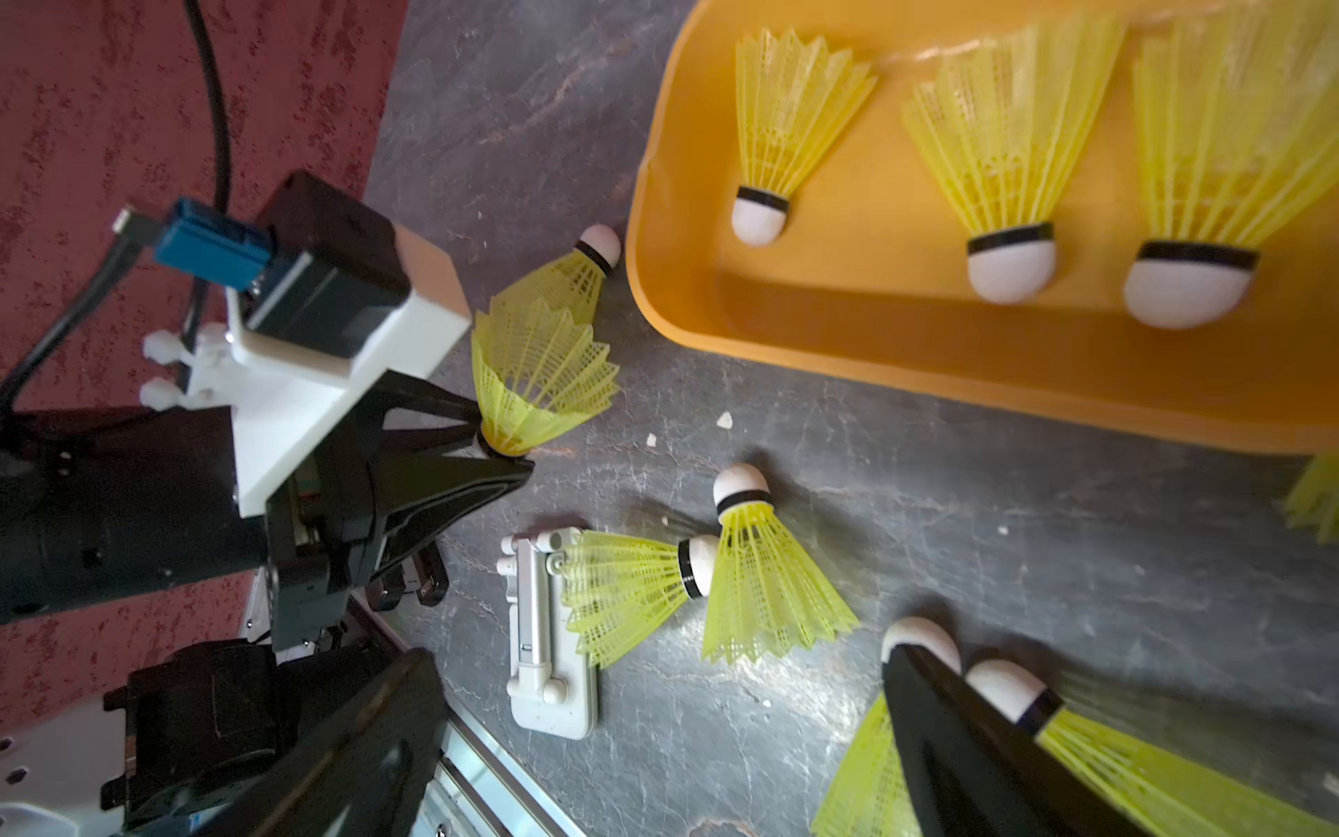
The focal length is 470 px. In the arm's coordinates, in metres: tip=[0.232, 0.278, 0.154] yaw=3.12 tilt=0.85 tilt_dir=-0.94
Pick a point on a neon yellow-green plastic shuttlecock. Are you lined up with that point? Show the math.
Neon yellow-green plastic shuttlecock: pixel (630, 579)
Going straight down, the gripper lands at: (817, 597)
Gap right in the picture ≈ -0.089 m
Gap up in the picture ≈ -0.002 m
Picture right, in the arm's axes = (cos(yaw), sin(yaw)) = (cos(3.12), sin(3.12)) = (-1.000, 0.022)
Picture up, in the arm's axes = (-sin(yaw), cos(yaw)) = (-0.022, -1.000)
Move = gap right · picture right + gap up · picture up = -0.089 · (-1.000, 0.022) + (-0.002) · (-0.022, -1.000) = (0.089, 0.000) m
New position = tip + move = (0.232, 0.278) + (0.089, 0.000) = (0.321, 0.278) m
Length of the move = √(0.089² + 0.000²) = 0.089 m
Lined up (within 0.02 m)? 0.089 ≥ 0.02, so no
